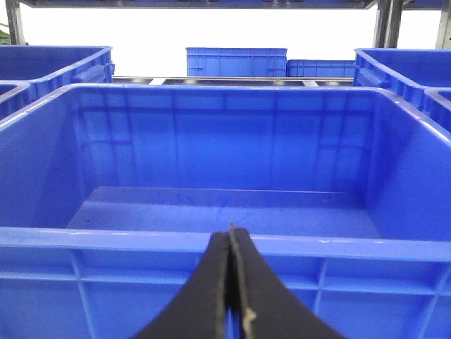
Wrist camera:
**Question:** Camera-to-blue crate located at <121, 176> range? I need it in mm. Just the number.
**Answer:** 530

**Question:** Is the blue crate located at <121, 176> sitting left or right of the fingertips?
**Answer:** left

